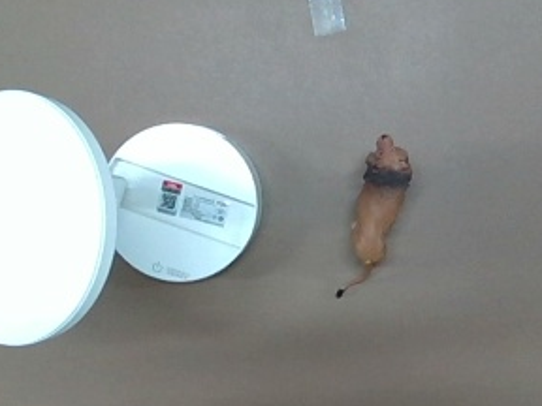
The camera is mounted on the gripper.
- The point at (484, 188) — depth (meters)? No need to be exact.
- About 0.55m
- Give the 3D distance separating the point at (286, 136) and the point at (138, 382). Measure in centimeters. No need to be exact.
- About 23cm
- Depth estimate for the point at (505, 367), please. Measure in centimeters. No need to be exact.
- About 56cm
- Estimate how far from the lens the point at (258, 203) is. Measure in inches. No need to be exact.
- About 21in
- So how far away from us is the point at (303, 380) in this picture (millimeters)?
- About 573mm
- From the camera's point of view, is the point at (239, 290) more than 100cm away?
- No
